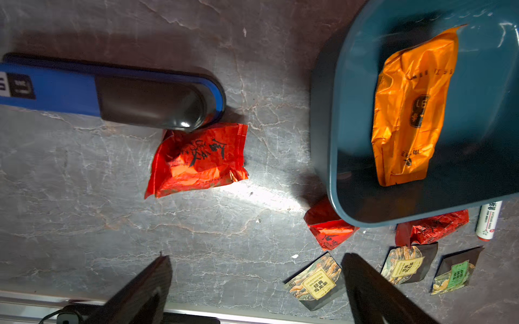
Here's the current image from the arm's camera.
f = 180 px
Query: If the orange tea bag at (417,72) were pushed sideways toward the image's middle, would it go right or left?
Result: left
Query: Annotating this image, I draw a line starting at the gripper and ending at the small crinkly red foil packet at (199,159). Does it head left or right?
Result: left
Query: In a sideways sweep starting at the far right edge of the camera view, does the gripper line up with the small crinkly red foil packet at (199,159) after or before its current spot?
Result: after
